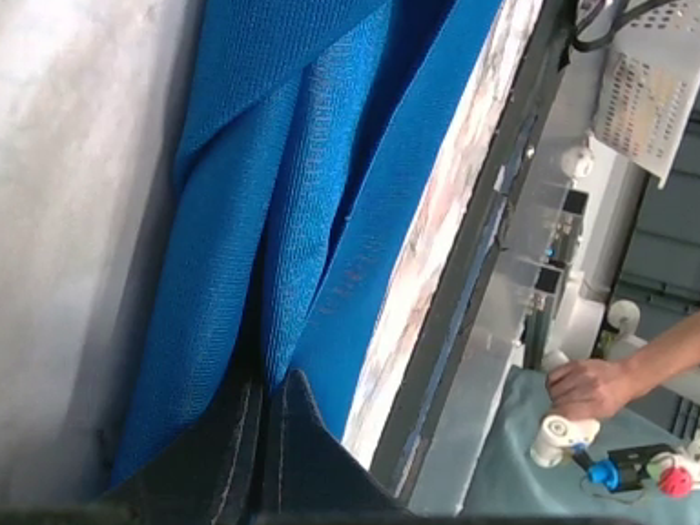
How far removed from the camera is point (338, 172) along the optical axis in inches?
4.70

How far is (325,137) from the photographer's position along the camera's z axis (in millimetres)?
111

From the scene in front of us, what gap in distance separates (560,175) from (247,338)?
0.689 m

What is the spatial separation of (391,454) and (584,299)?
0.887m

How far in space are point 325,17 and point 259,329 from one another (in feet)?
0.169

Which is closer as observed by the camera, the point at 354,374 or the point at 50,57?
the point at 50,57

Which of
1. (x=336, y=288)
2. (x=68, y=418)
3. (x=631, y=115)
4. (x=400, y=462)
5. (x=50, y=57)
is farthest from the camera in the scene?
(x=631, y=115)

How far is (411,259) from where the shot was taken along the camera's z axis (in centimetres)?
27.0

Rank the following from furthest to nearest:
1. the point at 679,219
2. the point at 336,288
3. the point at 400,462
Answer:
the point at 679,219
the point at 400,462
the point at 336,288

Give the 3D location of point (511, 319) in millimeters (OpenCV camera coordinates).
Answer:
(159, 58, 717)

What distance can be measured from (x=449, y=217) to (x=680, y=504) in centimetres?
76.3

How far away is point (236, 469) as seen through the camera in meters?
0.087

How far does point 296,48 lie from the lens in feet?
0.314

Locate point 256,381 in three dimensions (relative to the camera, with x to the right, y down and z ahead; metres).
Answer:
(-0.017, 0.021, 0.125)

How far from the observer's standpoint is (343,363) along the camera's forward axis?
0.167 m

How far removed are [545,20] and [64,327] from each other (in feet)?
1.206

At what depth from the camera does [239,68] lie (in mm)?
97

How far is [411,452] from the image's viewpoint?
1.267 feet

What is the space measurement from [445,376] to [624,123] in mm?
639

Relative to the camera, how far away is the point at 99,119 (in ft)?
0.294

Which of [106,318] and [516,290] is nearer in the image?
[106,318]

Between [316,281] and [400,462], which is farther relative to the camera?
[400,462]

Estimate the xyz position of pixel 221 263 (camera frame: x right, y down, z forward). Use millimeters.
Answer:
(-19, 0, 102)
